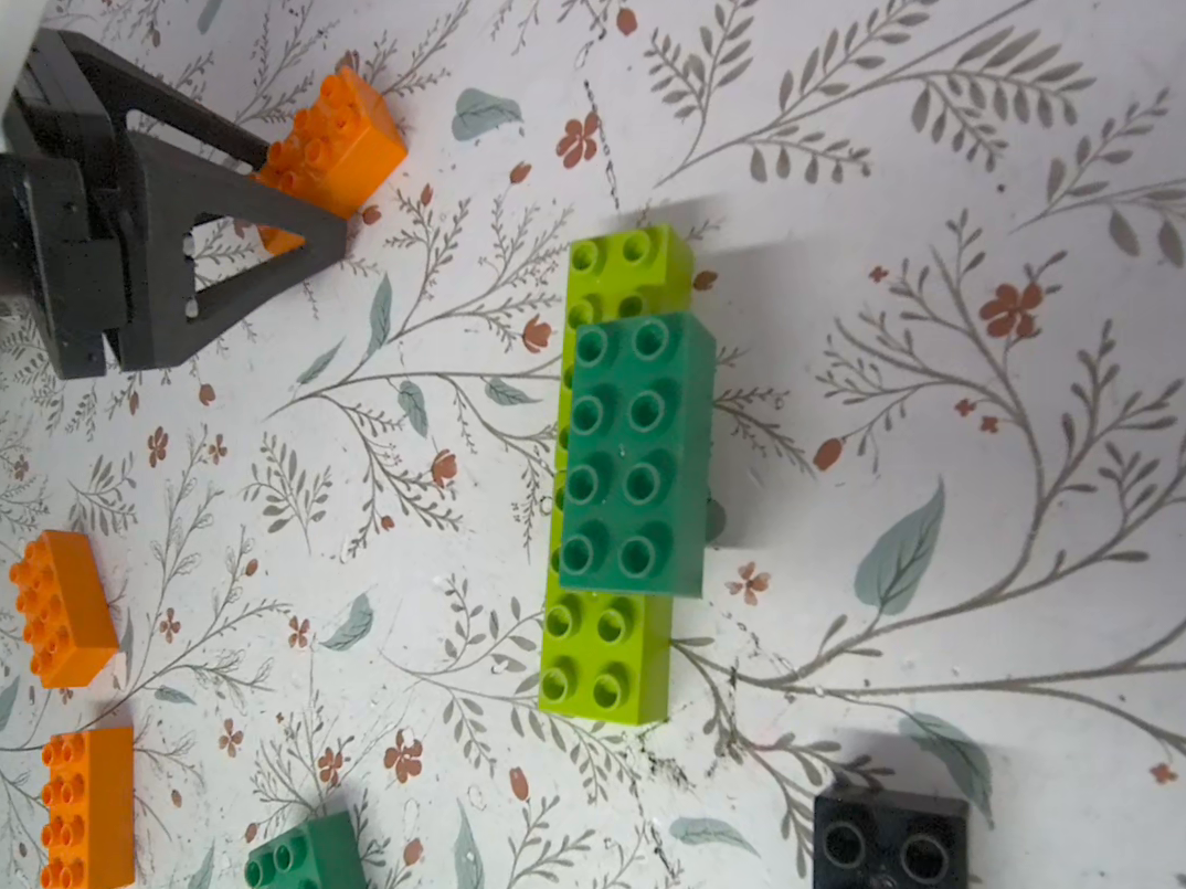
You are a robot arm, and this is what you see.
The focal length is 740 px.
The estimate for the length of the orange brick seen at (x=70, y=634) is 7 centimeters.
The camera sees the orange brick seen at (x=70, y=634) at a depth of 33 centimeters.
